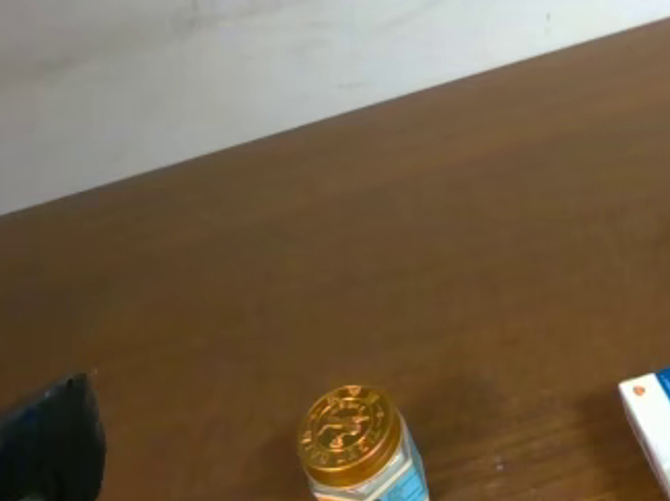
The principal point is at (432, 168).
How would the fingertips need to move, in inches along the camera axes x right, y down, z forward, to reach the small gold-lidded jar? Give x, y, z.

(-0.9, 2.7, 5.5)

